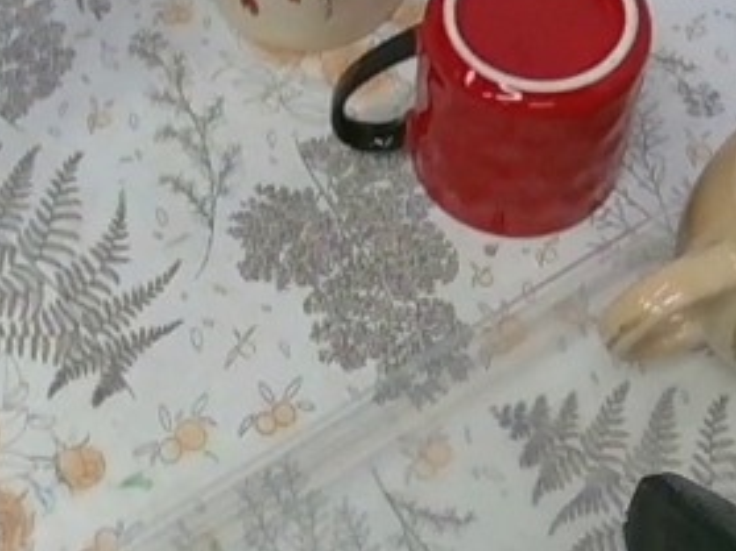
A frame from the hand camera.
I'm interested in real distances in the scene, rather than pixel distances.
<question>Between pixel 531,375 and pixel 156,3, how far is it?</question>
<answer>It's about 9.8 in.</answer>
<question>Between pixel 600,48 and pixel 331,228, how far is it?</question>
<answer>It's about 5.2 in.</answer>
<question>Between pixel 634,135 and pixel 391,338, how far is it?</question>
<answer>It's about 5.5 in.</answer>
